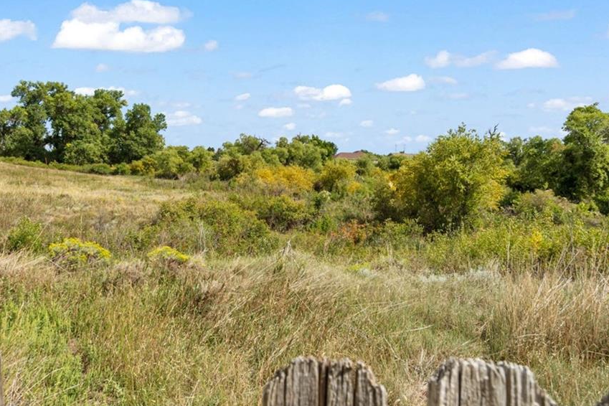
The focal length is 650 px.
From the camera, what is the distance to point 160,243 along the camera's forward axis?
15066 millimetres

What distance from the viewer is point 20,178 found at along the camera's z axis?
3867 cm

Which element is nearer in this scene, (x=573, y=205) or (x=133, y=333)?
(x=133, y=333)

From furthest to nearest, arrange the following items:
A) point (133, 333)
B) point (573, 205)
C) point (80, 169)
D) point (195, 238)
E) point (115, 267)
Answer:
point (80, 169)
point (573, 205)
point (195, 238)
point (115, 267)
point (133, 333)

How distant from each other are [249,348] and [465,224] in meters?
17.9

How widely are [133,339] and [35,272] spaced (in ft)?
10.8

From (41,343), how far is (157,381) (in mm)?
1272

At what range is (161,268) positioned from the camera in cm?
770

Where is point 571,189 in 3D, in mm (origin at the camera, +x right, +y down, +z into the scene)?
(11430, -635, 29935)

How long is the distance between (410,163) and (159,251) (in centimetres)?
1654

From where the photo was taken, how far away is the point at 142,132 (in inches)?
2736

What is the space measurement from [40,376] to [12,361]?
215 mm

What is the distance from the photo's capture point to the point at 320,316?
20.8 ft

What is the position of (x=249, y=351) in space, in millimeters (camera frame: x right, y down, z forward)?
(-437, 1159, 5189)

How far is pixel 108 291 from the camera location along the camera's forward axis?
6.88m

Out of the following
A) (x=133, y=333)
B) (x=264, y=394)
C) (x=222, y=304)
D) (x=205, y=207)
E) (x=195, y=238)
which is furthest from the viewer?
(x=205, y=207)

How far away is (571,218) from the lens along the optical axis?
21.6 metres

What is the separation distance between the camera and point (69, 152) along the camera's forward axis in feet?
216

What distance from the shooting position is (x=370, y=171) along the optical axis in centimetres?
4064

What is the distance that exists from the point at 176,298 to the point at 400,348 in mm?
2300

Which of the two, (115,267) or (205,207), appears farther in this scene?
(205,207)

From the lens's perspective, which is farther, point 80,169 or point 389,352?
point 80,169

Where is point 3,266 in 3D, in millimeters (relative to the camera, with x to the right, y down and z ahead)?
(-3830, 820, 8039)
